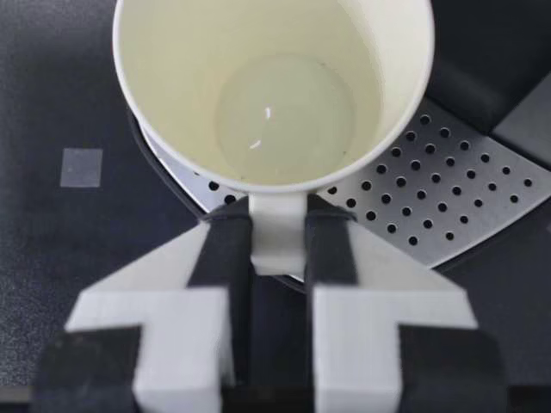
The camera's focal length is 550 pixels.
pixel (40,304) z distance from camera: 0.25 meters
camera depth of pixel (269,350): 0.24 meters
depth to pixel (101,27): 0.27 meters
straight-line distance pixel (272,333) to pixel (118,255): 0.08 meters
pixel (108,253) z distance from camera: 0.25 meters
pixel (118,255) camera distance: 0.25 meters
